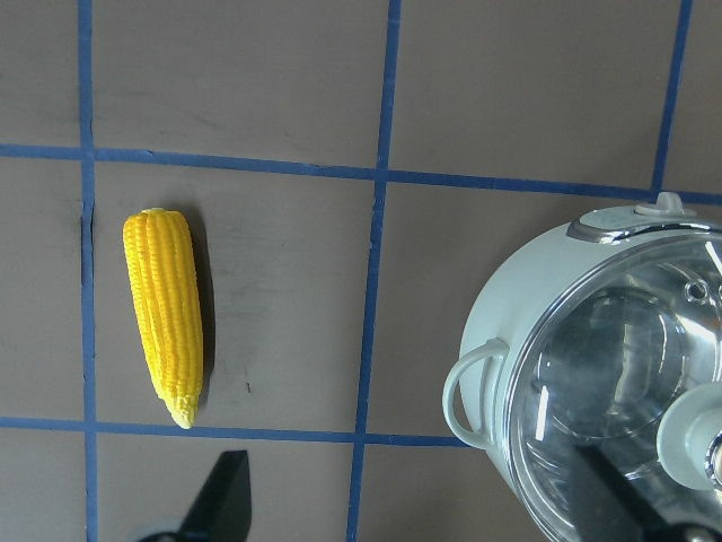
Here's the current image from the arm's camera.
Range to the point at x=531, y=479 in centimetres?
34.9 cm
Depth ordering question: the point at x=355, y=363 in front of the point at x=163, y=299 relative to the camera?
No
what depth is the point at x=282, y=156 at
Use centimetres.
43.3 cm
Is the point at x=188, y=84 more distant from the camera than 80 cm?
No
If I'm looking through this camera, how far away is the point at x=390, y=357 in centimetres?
46.7 cm
